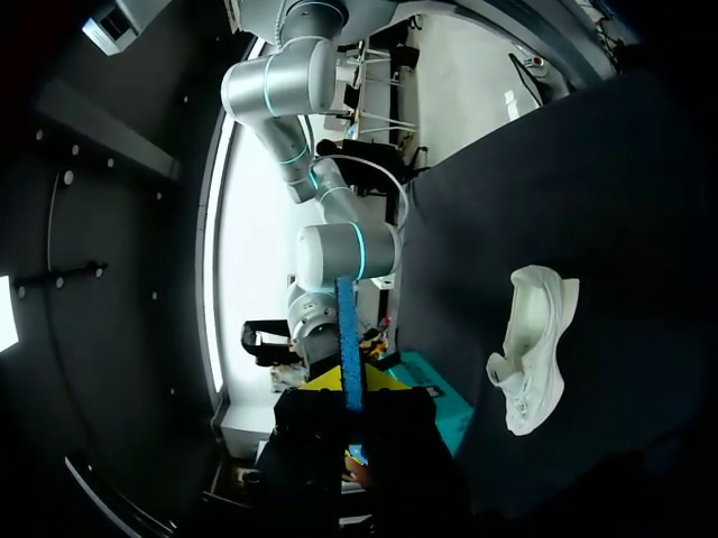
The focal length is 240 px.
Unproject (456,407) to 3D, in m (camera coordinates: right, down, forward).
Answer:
(0.236, 0.317, 0.467)

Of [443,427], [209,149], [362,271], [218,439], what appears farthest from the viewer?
[218,439]

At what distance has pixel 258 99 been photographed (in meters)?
0.26

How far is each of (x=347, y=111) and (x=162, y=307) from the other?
3.69 metres

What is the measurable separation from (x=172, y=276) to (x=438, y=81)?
157.18 inches

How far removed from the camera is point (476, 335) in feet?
1.62

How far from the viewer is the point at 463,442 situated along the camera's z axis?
1.472 ft

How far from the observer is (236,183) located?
278.7 cm

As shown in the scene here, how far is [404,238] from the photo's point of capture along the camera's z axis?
38.69 inches

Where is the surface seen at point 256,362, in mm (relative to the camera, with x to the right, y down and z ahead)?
(-1219, 1064, 2550)

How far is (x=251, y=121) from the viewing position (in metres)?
0.32

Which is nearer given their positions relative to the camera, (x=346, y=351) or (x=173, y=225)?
(x=346, y=351)

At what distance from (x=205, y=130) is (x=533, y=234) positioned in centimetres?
356.5

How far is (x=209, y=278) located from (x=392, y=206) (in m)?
2.69

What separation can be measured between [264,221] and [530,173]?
3.08 m

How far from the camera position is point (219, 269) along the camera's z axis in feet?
9.56

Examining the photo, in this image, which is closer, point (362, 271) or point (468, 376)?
point (362, 271)

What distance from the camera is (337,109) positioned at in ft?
8.99

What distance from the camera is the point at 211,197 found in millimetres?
2405

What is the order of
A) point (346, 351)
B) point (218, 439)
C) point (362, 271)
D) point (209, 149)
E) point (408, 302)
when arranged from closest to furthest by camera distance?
point (346, 351)
point (362, 271)
point (408, 302)
point (209, 149)
point (218, 439)

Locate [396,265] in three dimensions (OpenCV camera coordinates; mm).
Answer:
(69, -17, 414)

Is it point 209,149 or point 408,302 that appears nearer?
point 408,302

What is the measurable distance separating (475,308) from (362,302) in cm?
290.4
